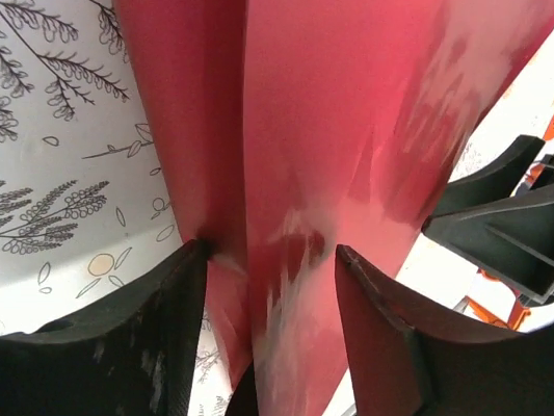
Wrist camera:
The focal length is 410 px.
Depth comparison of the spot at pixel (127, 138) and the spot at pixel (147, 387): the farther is the spot at pixel (127, 138).
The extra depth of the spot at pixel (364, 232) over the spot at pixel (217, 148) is 0.094 m.
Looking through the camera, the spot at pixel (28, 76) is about 0.098 m away.
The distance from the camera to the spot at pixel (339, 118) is 0.144 m.
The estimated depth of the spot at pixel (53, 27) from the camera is 0.097 m.
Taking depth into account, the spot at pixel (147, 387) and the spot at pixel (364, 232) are 0.143 m apart.
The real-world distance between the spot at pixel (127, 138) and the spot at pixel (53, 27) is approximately 0.037 m.
